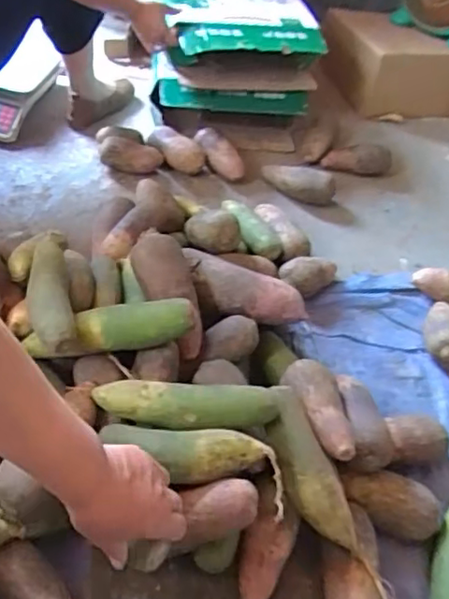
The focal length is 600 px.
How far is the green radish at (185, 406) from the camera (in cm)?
73.8
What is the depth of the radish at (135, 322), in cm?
79.5
